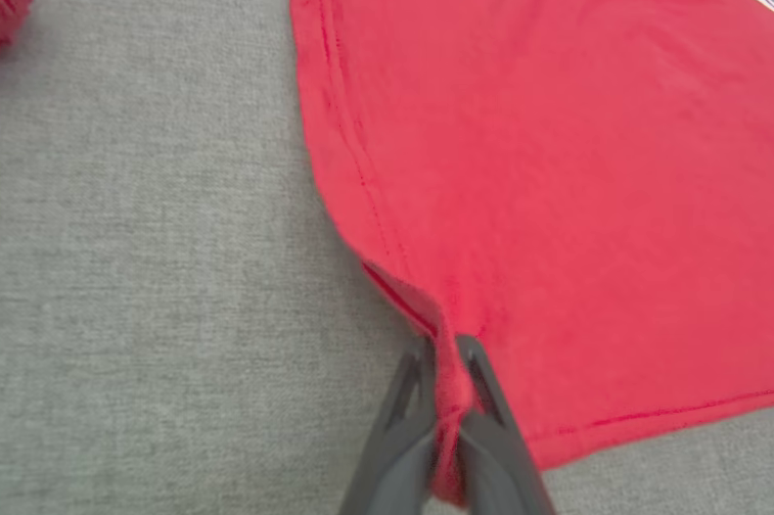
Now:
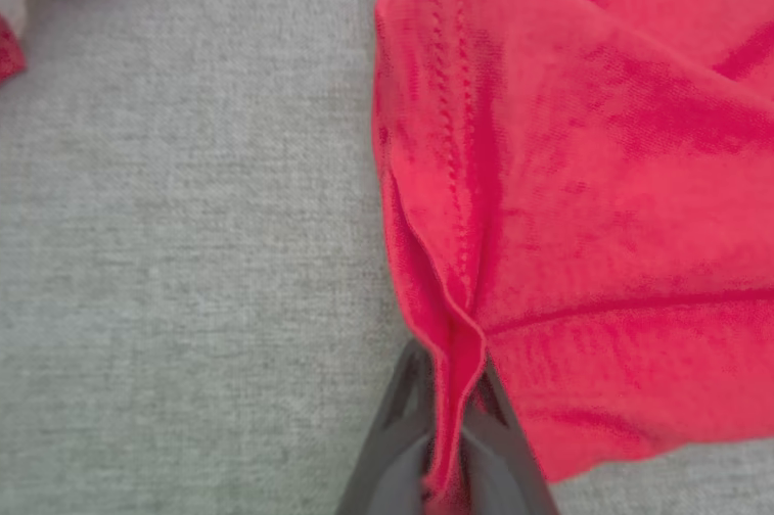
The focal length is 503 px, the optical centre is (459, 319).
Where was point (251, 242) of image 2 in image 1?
[132, 285]
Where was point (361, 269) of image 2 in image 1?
[222, 306]
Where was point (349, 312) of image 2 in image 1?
[211, 338]
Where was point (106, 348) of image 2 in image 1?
[3, 367]
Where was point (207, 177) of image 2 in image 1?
[96, 234]
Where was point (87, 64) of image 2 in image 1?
out of view
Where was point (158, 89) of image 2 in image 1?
[57, 163]
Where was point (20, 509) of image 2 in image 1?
out of view
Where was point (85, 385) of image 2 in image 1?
out of view
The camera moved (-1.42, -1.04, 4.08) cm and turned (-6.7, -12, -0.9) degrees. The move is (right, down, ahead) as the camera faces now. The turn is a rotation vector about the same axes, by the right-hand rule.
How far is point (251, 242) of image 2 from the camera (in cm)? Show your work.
Match in image 1: (132, 285)
Lens distortion: small
Without the rotation = (132, 285) rotated by (6.7, 12, 0.9) degrees = (263, 228)
Shift in y = 228 − 242 = -14 px
Pixels from centre = 228 − 319 = -91 px
Depth = (focal length × move down − pixels from centre × move ahead) / shift = (503 × (-1.04) − (-91) × 4.08) / (-14) = (-523.12 − (-371.28)) / (-14) = -151.84 / (-14) = 10.8 cm
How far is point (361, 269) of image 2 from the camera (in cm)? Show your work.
Match in image 1: (222, 306)
Lens distortion: small
Without the rotation = (222, 306) rotated by (6.7, 12, 0.9) degrees = (340, 247)
Shift in y = 247 − 269 = -22 px
Pixels from centre = 247 − 319 = -72 px
Depth = (focal length × move down − pixels from centre × move ahead) / shift = (503 × (-1.04) − (-72) × 4.08) / (-22) = (-523.12 − (-293.76)) / (-22) = -229.36 / (-22) = 10.4 cm
